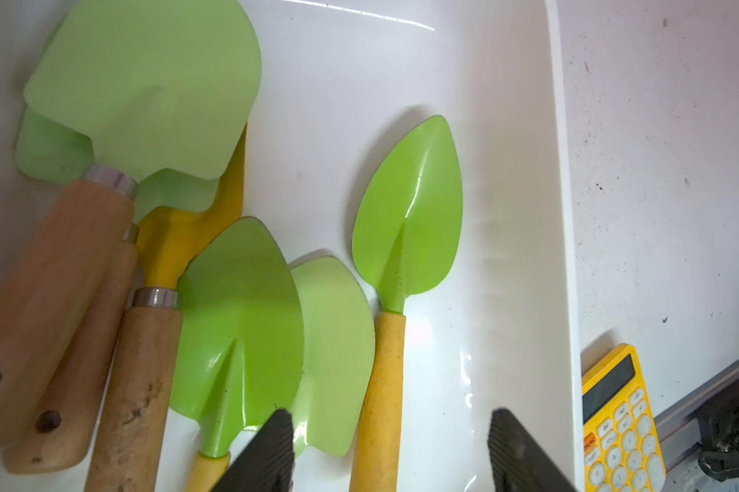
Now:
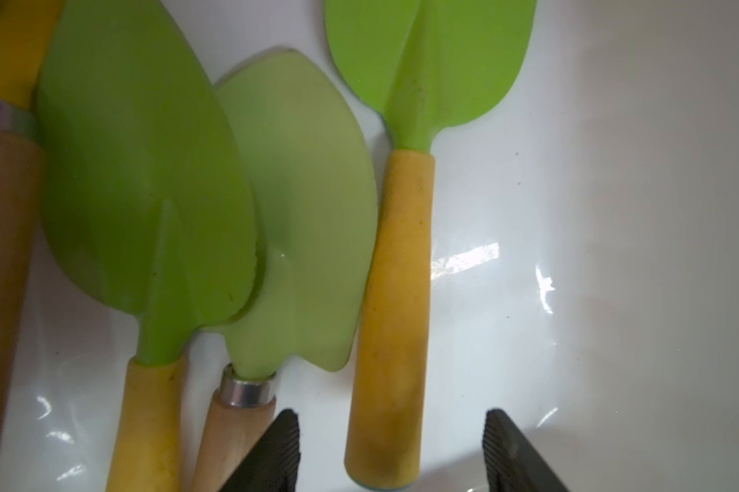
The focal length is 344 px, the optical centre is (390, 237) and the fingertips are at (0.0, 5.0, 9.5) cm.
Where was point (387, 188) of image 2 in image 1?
[379, 335]
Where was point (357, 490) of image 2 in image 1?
out of view
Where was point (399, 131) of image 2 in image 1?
[386, 300]
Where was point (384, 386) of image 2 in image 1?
[377, 463]
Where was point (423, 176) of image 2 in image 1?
[400, 329]
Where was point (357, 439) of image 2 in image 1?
out of view
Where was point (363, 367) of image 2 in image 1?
[360, 452]
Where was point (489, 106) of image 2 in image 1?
[436, 283]
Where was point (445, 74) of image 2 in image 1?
[413, 268]
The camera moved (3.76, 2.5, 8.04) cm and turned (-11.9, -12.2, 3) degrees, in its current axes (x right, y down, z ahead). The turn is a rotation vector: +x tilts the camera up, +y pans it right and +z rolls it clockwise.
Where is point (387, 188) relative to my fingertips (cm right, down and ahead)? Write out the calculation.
In image 1: (379, 335)
Lens distortion: small, but non-square pixels can throw off triangulation
Depth ≈ 11.1 cm
Right of the camera = (x - centre x) * depth / focal length = (387 - 390) * 11.1 / 344 = -0.1 cm
Down from the camera = (y - centre y) * depth / focal length = (188 - 237) * 11.1 / 344 = -1.6 cm
Offset = (right, down, depth) - fingertips = (-0.1, -1.6, 11.1) - (0.0, 5.0, 9.5) = (-0.1, -6.6, 1.6) cm
Between the fingers? no
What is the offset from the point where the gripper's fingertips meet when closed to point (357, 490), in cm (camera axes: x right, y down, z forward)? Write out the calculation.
In image 1: out of view, so can't triangulate
Depth ≈ 15.1 cm
Right of the camera ≈ -1.4 cm
Down from the camera ≈ 10.4 cm
Offset = (right, down, depth) - fingertips = (-1.4, 10.4, 15.1) - (0.0, 5.0, 9.5) = (-1.4, 5.4, 5.6) cm
Between the fingers? no
